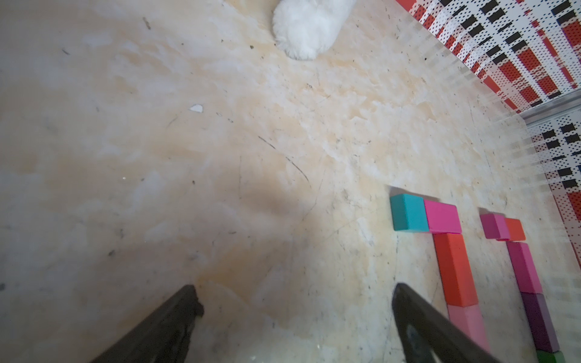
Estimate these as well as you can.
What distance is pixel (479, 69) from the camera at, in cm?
Approx. 51.2 cm
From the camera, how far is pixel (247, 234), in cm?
Approx. 12.2 cm
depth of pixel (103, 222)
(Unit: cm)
Approx. 9.2 cm
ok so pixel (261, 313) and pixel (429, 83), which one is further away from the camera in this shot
Pixel (429, 83)
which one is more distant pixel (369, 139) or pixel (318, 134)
Pixel (369, 139)
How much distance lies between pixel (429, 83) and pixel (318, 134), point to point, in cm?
Approx. 26.1 cm
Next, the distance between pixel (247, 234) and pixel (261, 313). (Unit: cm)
Approx. 4.1 cm
